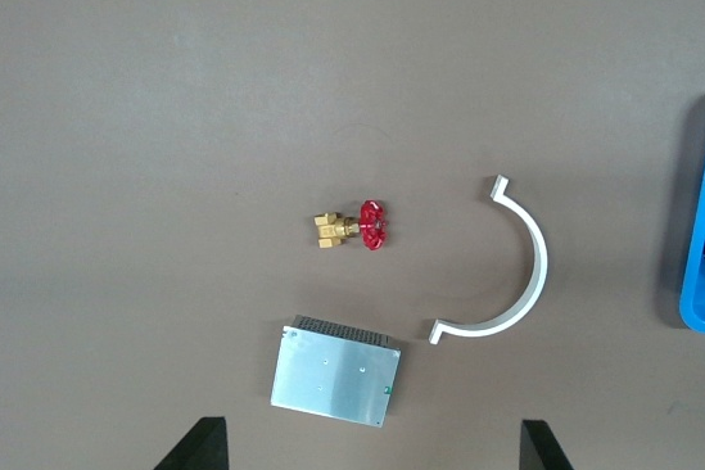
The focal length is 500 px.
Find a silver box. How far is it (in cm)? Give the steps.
Position in the image: (337, 369)
Endpoints: (279, 359), (393, 382)
Span in pixels = sqrt((393 - 279)^2 + (382 - 359)^2) = 116 px
True span: about 12.8 cm
Depth = focal length * true span / span in pixels = 500 * 12.8 / 116 = 55.2 cm
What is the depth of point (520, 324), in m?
0.577
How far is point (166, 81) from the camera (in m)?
0.511
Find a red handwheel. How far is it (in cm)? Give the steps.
Position in the image: (373, 224)
Endpoints: (372, 200), (372, 249)
Span in pixels = 249 - 200 = 49 px
True span: about 5.0 cm
Depth = focal length * true span / span in pixels = 500 * 5.0 / 49 = 51.0 cm
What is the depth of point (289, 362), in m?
0.546
